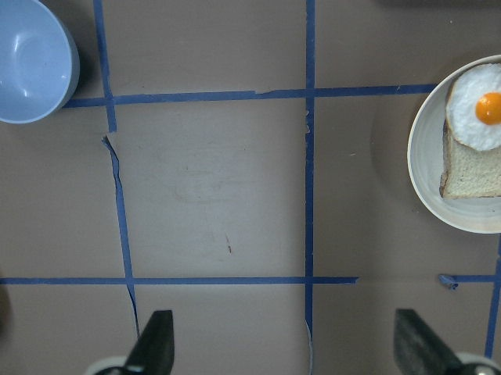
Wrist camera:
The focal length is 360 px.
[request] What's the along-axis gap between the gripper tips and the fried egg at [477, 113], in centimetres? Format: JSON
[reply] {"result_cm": 24.4}
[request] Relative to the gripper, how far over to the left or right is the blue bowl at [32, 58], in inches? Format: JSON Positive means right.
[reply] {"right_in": -10.9}
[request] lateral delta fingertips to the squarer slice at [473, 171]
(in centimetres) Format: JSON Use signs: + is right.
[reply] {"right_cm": 24.3}
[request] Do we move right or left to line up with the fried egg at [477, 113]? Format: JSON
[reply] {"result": "right"}
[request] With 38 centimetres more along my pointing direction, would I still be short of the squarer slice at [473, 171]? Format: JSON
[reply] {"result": false}
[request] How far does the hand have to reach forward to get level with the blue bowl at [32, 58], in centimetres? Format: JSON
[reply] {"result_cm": 29.4}
